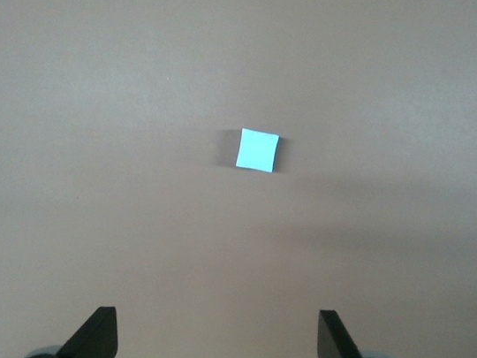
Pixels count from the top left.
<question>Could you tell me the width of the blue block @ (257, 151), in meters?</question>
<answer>approx. 0.056 m</answer>
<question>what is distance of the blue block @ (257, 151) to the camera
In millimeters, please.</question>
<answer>approx. 543 mm</answer>
